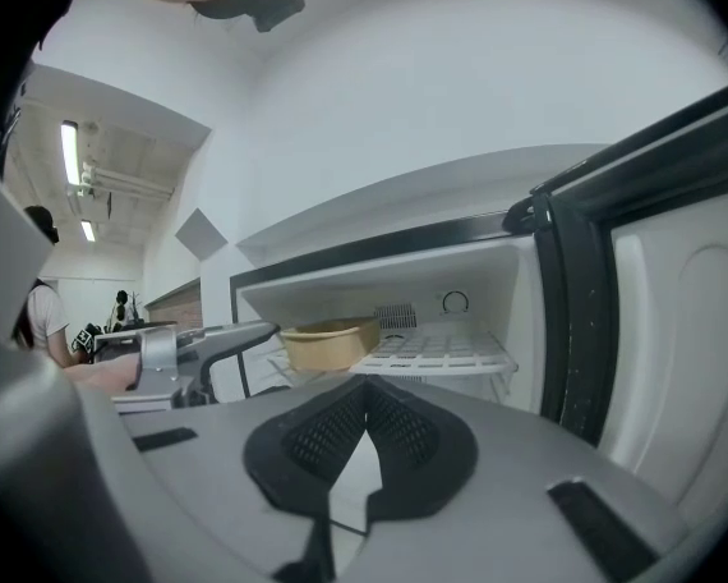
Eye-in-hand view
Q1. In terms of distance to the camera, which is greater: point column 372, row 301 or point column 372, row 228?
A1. Point column 372, row 228.

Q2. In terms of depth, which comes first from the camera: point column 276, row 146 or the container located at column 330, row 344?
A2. The container located at column 330, row 344.

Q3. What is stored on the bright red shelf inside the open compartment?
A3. The shelf is white, not red; a tan container is on it.

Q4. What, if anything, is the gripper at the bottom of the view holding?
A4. The gripper isn't holding anything.

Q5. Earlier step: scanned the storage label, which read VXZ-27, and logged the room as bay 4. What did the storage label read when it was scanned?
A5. VXZ-27

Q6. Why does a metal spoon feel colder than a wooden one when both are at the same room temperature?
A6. Metal conducts heat away from your hand faster than wood does.

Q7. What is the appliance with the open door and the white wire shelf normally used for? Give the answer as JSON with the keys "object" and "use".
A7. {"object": "refrigerator or freezer", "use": "keeping food and drinks cold"}

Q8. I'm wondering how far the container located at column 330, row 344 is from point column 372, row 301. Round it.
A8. 19 centimetres.

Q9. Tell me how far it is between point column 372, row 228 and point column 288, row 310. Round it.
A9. 40 centimetres.

